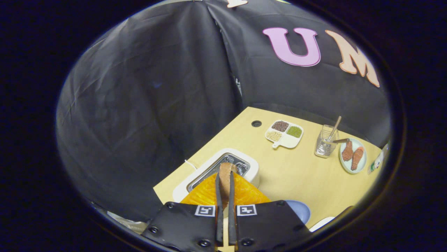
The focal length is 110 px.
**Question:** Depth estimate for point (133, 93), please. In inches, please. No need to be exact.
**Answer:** Looks like 17 in.

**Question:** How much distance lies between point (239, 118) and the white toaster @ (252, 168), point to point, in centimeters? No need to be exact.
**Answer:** I'd say 49 cm.

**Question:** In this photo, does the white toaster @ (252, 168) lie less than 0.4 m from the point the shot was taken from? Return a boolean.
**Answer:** True

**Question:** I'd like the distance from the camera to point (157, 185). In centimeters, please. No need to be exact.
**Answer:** About 41 cm from the camera.

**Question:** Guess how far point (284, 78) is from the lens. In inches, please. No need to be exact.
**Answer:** I'd estimate 23 in.

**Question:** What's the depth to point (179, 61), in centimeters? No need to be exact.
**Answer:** It's about 55 cm away.

